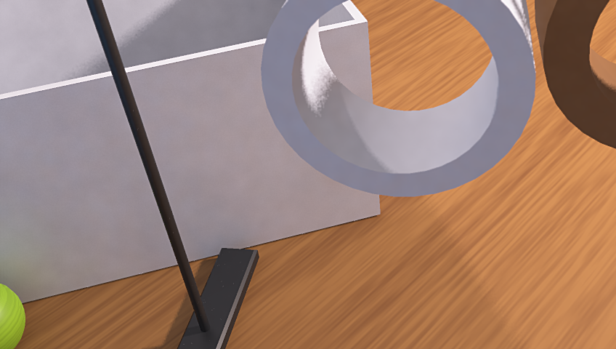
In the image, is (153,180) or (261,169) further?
(261,169)

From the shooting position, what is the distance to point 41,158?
0.41 metres

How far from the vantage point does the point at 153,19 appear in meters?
0.67

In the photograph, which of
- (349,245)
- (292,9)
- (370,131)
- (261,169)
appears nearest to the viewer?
(292,9)

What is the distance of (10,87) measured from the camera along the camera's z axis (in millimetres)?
681

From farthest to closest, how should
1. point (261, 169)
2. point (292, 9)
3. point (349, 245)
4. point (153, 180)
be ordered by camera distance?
point (349, 245) > point (261, 169) > point (153, 180) > point (292, 9)

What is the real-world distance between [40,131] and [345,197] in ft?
0.75

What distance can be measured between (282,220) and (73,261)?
0.16 m

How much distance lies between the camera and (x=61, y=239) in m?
0.46

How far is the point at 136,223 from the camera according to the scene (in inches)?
18.21

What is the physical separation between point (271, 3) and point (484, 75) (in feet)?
1.54

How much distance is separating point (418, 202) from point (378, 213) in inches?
1.49

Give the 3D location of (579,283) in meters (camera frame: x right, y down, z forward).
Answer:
(0.190, 0.076, 0.433)

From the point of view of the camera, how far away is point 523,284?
1.437 feet

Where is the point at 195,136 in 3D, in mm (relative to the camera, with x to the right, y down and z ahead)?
(-79, -27, 431)

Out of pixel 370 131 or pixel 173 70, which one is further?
pixel 173 70

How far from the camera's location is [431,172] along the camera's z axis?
0.25m

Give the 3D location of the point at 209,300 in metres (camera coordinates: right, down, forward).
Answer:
(-0.071, 0.091, 0.446)

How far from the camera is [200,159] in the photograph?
1.454 feet

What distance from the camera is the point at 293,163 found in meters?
0.46

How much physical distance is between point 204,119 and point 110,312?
16.6cm

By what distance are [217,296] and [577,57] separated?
295 millimetres

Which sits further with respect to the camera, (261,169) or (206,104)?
(261,169)
